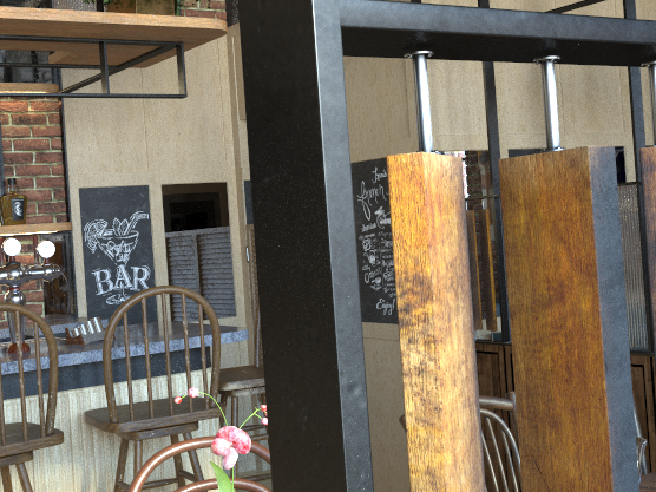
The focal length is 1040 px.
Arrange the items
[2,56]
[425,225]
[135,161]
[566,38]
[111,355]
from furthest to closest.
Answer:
[135,161] → [2,56] → [111,355] → [566,38] → [425,225]

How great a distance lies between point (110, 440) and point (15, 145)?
80.8 inches

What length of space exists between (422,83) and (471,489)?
0.16 meters

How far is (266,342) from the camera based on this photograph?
392mm

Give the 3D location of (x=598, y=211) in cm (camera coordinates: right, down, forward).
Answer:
(11, -1, 42)

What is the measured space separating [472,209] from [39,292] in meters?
2.24

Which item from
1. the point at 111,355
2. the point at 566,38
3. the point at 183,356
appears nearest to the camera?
the point at 566,38

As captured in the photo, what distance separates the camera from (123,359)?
385 cm

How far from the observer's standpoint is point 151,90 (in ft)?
18.6

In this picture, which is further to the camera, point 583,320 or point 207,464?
point 207,464

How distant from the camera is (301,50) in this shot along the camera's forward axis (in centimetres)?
36

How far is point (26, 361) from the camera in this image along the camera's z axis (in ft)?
11.5

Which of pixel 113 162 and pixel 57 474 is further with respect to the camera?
pixel 113 162

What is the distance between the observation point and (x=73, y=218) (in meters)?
5.39

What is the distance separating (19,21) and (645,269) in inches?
91.6

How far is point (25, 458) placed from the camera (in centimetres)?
328

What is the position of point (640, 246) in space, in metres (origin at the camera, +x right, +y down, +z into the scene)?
(1.09, 0.00, 3.63)

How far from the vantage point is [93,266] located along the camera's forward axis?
5460mm

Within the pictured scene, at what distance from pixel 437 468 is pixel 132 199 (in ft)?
17.5

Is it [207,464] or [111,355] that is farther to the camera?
[207,464]

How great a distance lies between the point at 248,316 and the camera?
5.92 m

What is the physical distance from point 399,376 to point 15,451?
6.74 ft

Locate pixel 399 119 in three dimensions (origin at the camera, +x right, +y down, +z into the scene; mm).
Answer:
(320, -568, 4662)
